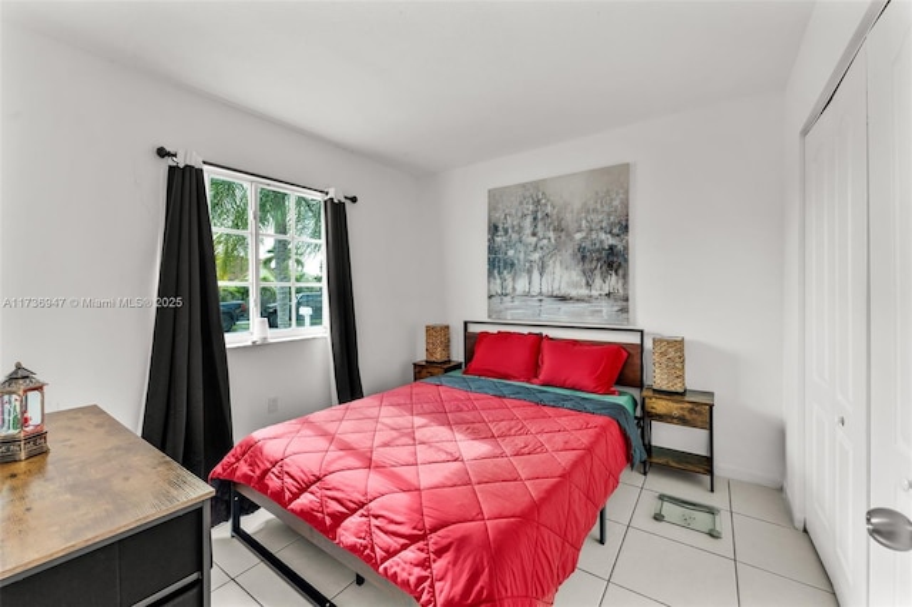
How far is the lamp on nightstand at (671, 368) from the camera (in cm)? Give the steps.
Opposite edges: (669, 336), (669, 392)
Physical size ≈ 39.1 cm
Size in pixels = 392 − 336 = 56 px
Focal length ≈ 390 px
Distance from the camera = focal length × physical size / size in pixels = 390 × 39.1 / 56 = 272.3 cm
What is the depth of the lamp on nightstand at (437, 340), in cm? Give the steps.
Opposite edges: (438, 323), (438, 362)
Physical size ≈ 38.7 cm
Size in pixels = 362 − 323 = 39 px
Distance from the camera = focal length × physical size / size in pixels = 390 × 38.7 / 39 = 387.0 cm
